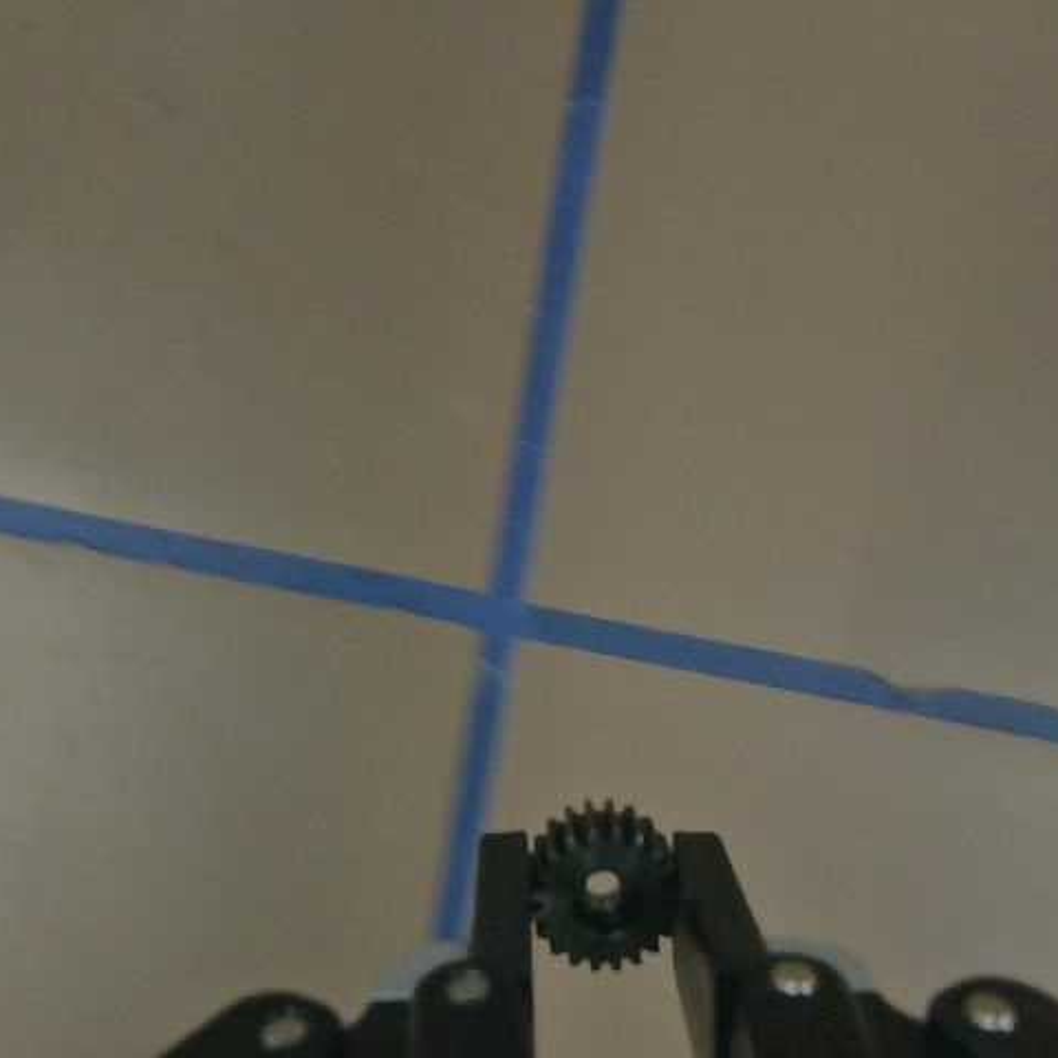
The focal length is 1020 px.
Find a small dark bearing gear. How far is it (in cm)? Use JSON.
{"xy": [605, 891], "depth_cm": 15.7}
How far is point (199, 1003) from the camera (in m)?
0.293
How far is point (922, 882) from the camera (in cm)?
29.1
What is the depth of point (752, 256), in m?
0.267
